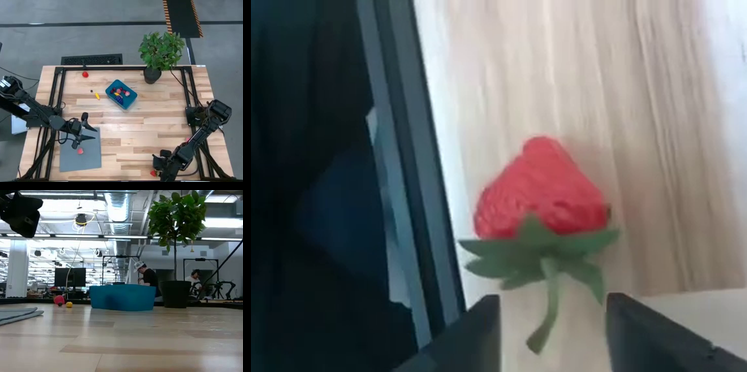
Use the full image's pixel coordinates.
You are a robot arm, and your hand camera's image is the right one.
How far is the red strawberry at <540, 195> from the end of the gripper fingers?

1.4 inches

